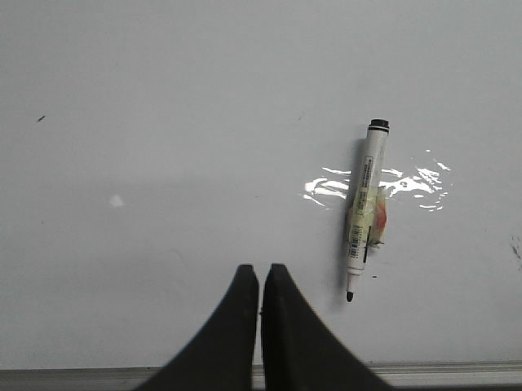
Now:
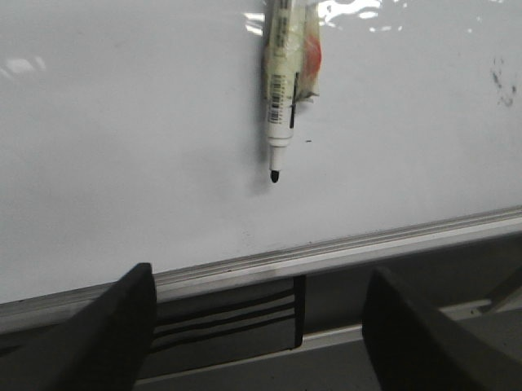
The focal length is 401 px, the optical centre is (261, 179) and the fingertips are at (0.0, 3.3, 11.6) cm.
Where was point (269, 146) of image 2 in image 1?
[347, 274]
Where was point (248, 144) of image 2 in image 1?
[331, 272]
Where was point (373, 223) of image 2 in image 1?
[422, 354]
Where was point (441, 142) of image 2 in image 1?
[475, 293]
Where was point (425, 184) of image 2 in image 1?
[464, 327]
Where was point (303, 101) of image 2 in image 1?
[372, 247]
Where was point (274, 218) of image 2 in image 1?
[345, 334]
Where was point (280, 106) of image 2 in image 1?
[358, 246]
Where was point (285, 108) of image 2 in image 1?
[361, 248]
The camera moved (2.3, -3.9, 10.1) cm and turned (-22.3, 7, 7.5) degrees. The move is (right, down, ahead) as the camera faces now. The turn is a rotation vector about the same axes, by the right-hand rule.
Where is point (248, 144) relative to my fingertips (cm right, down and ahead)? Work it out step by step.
Match in image 1: (331, 272)
Lens distortion: small
With the camera's turn undone = (331, 272) rotated by (22.3, -7, -7.5) degrees = (281, 107)
Disparity in y = 107 - 144 = -37 px
Pixels from centre = 107 - 179 = -72 px
Depth = (focal length * move down - pixels from centre * move ahead) / disparity = (401 * (-3.9) - (-72) * 10.1) / (-37) = (-1563.9 - (-727.2)) / (-37) = -836.7 / (-37) = 22.6 cm
Right of the camera = (x - centre x) * depth / focal length = (248 - 261) * 22.6 / 401 = -0.7 cm
Down from the camera = (y - centre y) * depth / focal length = (144 - 179) * 22.6 / 401 = -2.0 cm
Offset = (right, down, depth) - fingertips = (-0.7, -2.0, 22.6) - (0.0, 3.3, 11.6) = (-0.7, -5.3, 11.0) cm
Would the fingertips close on that exact spot? no
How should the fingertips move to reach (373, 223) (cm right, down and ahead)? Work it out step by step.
Match in image 1: (422, 354)
Lens distortion: small
With the camera's turn undone = (422, 354) rotated by (22.3, -7, -7.5) degrees = (367, 168)
Disparity in y = 168 - 223 = -55 px
Pixels from centre = 168 - 179 = -11 px
Depth = (focal length * move down - pixels from centre * move ahead) / disparity = (401 * (-3.9) - (-11) * 10.1) / (-55) = (-1563.9 - (-111.1)) / (-55) = -1452.8 / (-55) = 26.4 cm
Right of the camera = (x - centre x) * depth / focal length = (373 - 261) * 26.4 / 401 = 7.4 cm
Down from the camera = (y - centre y) * depth / focal length = (223 - 179) * 26.4 / 401 = 2.9 cm
Offset = (right, down, depth) - fingertips = (7.4, 2.9, 26.4) - (0.0, 3.3, 11.6) = (7.4, -0.4, 14.8) cm
Would the fingertips close on that exact spot? no
